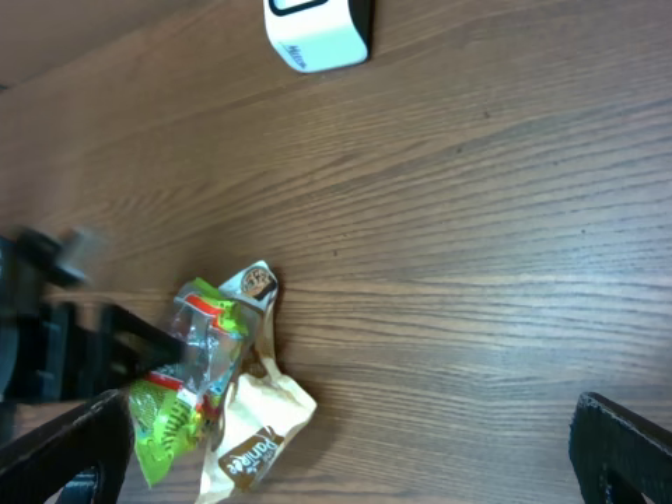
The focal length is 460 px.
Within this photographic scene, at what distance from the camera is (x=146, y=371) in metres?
0.35

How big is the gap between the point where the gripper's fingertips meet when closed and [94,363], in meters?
0.27

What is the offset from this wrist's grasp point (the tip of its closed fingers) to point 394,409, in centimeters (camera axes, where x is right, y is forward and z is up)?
(4.5, 27.0, -9.3)

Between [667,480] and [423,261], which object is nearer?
[667,480]

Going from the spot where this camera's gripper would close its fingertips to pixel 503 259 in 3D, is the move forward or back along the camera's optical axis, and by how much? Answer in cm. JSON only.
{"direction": "forward", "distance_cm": 24.5}

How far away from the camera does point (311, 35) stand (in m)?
0.41

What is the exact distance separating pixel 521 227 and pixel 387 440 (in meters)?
0.20

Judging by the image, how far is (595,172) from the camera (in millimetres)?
318

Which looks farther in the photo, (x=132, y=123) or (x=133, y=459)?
(x=132, y=123)

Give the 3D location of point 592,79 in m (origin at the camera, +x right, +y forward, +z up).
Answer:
(0.191, 0.328, 0.128)

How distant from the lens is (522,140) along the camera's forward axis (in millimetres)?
348

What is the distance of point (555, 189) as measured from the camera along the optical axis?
330 millimetres

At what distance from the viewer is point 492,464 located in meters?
0.32

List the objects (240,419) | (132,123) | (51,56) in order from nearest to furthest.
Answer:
1. (240,419)
2. (132,123)
3. (51,56)

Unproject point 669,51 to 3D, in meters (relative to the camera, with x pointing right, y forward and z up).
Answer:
(0.233, 0.306, 0.140)

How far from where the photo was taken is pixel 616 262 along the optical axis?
30.1 cm

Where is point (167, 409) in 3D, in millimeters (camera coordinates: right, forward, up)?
(-130, 355, -122)

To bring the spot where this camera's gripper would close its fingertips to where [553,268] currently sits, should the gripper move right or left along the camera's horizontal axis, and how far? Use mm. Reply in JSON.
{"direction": "right", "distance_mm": 154}

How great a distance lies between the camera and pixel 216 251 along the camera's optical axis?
0.50 metres

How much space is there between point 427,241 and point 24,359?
29.8 centimetres

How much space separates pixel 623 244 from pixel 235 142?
0.39 m

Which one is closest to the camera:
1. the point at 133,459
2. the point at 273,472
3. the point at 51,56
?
the point at 273,472

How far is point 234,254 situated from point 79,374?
20.5 centimetres

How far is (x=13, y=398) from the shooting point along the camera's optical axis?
0.30 meters

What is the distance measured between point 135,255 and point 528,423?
1.549ft

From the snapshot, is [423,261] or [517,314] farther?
[423,261]

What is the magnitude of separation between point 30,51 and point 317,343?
28.74 inches
